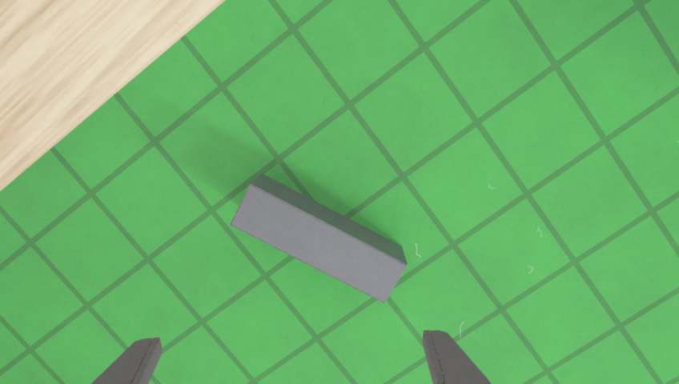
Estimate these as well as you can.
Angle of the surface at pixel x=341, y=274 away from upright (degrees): 90 deg
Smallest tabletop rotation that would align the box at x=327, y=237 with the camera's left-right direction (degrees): 28 deg
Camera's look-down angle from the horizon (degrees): 78 deg
